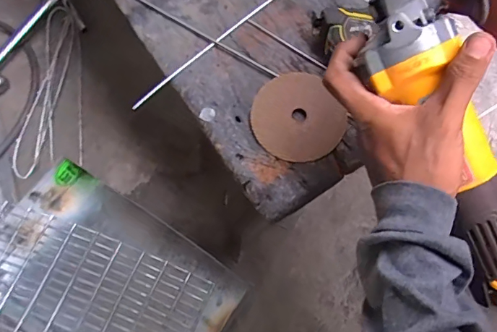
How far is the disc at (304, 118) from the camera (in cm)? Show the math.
Edge pixels: (249, 117), (347, 117)
Real size ≈ 10.5 cm
Size in the image = 347 - 249 = 98 px
Focal length ≈ 430 px
Distance from the camera = focal length · real size / size in the image = 430 · 10.5 / 98 = 46.1 cm
